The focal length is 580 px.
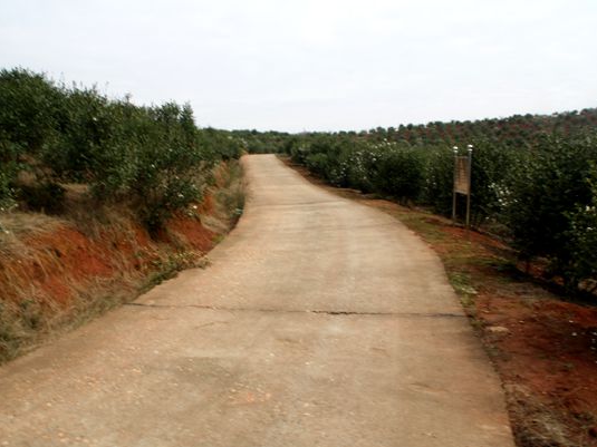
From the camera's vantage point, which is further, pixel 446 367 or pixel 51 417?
pixel 446 367

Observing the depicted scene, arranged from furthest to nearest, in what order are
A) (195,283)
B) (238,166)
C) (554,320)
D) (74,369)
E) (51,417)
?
(238,166) → (195,283) → (554,320) → (74,369) → (51,417)

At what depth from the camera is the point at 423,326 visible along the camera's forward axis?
6301 millimetres

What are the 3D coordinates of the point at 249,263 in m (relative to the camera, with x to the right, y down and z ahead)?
(-0.80, 0.66, 9.58)

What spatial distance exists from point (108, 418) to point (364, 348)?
8.15ft

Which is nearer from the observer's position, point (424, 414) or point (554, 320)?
point (424, 414)

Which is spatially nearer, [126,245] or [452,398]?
[452,398]

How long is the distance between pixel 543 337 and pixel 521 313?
0.83 metres

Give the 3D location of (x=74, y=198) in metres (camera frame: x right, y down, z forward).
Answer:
(-3.48, -0.38, 9.07)

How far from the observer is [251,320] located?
21.6 ft

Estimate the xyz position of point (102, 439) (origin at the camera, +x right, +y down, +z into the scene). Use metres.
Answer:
(-1.30, 1.43, 3.87)

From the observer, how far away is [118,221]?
897 centimetres

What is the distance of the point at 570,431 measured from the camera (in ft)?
12.8

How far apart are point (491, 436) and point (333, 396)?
3.95 ft

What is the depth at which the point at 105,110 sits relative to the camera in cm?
928

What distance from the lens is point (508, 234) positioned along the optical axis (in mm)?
10417

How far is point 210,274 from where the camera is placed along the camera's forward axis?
28.9 ft

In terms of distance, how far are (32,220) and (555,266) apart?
7470 mm

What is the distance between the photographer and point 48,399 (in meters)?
4.47

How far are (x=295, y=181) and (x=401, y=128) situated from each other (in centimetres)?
3630

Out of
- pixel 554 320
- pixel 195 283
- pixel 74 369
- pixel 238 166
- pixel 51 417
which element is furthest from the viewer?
pixel 238 166

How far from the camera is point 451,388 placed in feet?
15.4

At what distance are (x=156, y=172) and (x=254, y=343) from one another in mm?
4839
